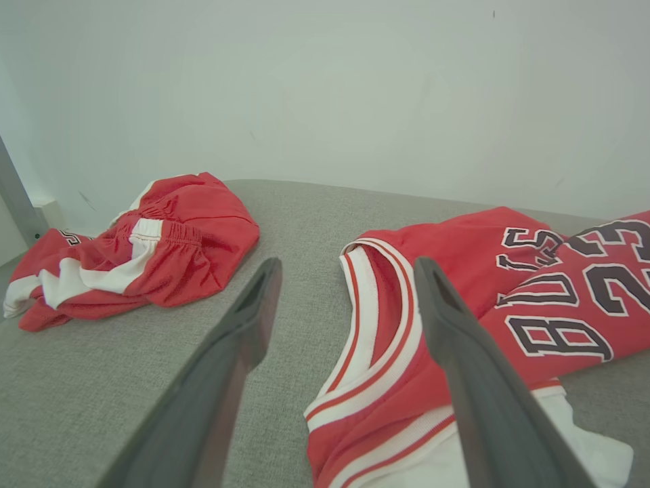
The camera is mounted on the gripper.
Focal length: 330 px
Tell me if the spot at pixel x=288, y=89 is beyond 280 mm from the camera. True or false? true
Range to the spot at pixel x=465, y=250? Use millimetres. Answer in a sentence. The z-distance from the camera to the spot at pixel x=465, y=250 is 260 mm.
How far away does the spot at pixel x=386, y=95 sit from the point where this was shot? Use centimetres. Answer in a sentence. The spot at pixel x=386, y=95 has a depth from the camera of 58.2 cm.
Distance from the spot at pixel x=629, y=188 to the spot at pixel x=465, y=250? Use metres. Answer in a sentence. The distance of the spot at pixel x=465, y=250 from the spot at pixel x=629, y=188 is about 0.539 m.
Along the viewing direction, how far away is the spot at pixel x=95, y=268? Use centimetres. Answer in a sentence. The spot at pixel x=95, y=268 appears at a camera distance of 26.0 cm.
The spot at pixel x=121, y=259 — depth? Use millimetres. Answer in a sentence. The distance between the lens and the spot at pixel x=121, y=259 is 254 mm.
